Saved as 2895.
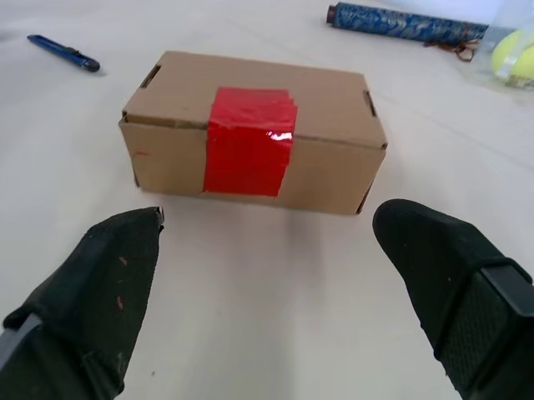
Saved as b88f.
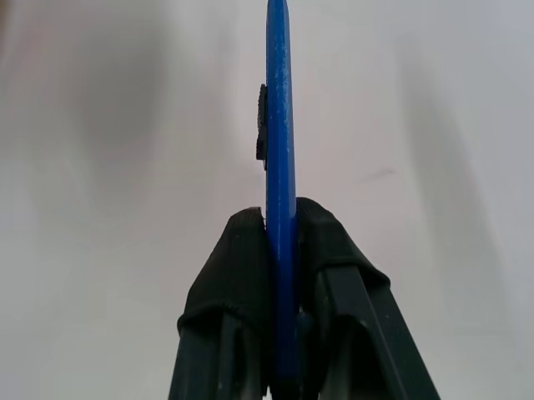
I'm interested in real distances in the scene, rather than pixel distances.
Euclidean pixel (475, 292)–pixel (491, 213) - 1.7 inches
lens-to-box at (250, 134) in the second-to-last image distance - 6.3 inches
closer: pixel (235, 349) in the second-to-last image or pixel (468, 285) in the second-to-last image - pixel (468, 285) in the second-to-last image
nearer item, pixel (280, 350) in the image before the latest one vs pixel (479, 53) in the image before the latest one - pixel (280, 350) in the image before the latest one
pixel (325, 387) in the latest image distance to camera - 2.4 inches
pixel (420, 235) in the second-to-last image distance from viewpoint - 3.1 inches
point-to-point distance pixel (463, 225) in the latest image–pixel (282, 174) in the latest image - 5.4 inches
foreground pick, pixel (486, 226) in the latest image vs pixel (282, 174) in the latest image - pixel (282, 174) in the latest image
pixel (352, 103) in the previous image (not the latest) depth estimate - 7.7 inches
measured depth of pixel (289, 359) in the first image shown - 5.6 inches
